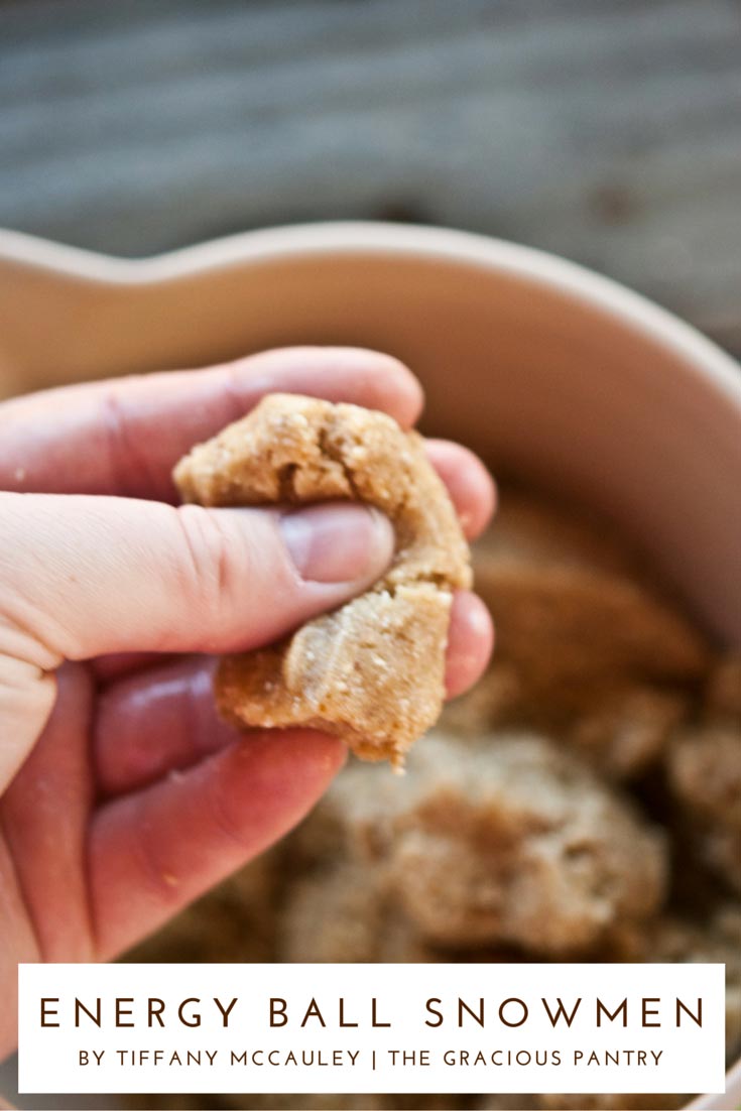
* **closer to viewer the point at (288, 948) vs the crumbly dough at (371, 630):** The crumbly dough at (371, 630).
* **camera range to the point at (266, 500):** 0.28m.
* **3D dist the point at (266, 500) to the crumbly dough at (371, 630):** 0.03m.
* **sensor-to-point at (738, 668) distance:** 0.33m.
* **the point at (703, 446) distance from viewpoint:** 0.32m.
